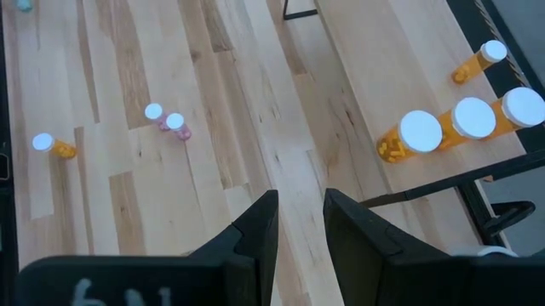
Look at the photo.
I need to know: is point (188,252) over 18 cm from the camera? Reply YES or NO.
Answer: YES
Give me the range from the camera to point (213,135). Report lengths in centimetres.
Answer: 48.6 cm
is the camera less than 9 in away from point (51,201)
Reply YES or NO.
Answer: NO
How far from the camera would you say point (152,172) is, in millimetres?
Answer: 460 mm
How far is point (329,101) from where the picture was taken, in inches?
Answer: 20.5 in
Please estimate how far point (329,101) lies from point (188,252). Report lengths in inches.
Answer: 14.1 in
